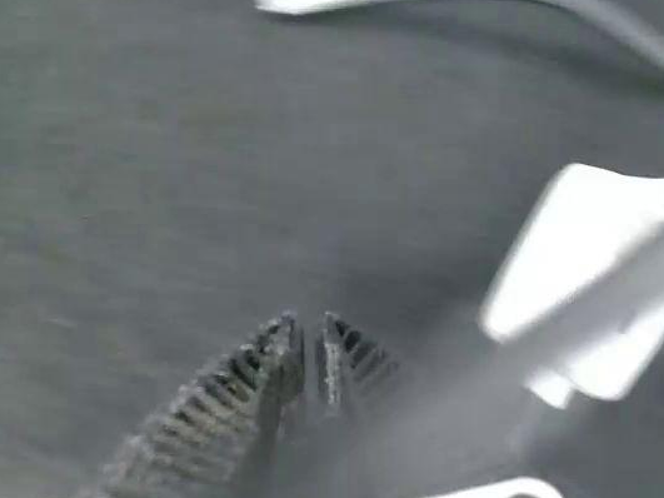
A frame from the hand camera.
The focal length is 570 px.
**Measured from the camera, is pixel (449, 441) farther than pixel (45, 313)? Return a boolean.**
False

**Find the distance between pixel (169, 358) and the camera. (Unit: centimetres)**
Close to 13.9 centimetres.

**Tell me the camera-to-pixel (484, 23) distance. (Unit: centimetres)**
It's about 14.6 centimetres away.

